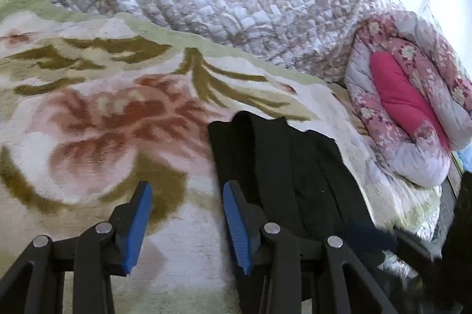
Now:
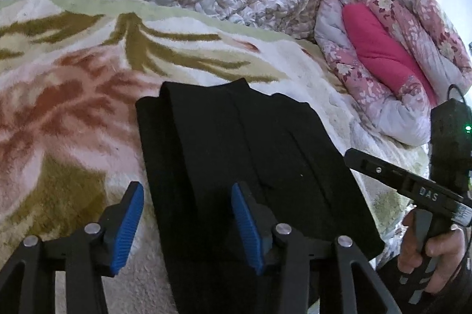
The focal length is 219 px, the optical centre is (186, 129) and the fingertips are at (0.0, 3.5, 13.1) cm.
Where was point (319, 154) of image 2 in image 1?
[338, 181]
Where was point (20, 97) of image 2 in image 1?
[106, 105]
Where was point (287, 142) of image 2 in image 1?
[315, 169]
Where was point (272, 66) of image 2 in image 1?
[306, 108]
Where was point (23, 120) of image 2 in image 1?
[113, 124]
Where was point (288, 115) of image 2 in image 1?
[318, 148]
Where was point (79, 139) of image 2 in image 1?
[167, 146]
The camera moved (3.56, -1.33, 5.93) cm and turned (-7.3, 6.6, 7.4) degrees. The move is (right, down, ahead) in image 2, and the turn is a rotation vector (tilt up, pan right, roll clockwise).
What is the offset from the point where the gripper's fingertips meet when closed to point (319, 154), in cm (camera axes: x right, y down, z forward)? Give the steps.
In image 1: (338, 181)
Lens distortion: too large to triangulate
Estimated depth ≈ 18.0 cm
Right of the camera ≈ 12.7 cm
Down from the camera ≈ 2.5 cm
Offset = (right, down, depth) − fingertips = (12.7, 2.5, 18.0) − (0.0, 3.5, 13.1) = (12.7, -1.0, 4.9) cm
Is that point where the fingertips would close? no
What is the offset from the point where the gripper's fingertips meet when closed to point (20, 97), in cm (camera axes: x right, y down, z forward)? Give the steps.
In image 1: (106, 105)
Lens distortion: too large to triangulate
Estimated depth ≈ 16.1 cm
Right of the camera ≈ -15.7 cm
Down from the camera ≈ -2.9 cm
Offset = (right, down, depth) − fingertips = (-15.7, -2.9, 16.1) − (0.0, 3.5, 13.1) = (-15.7, -6.4, 3.0) cm
Is that point where the fingertips would close? no
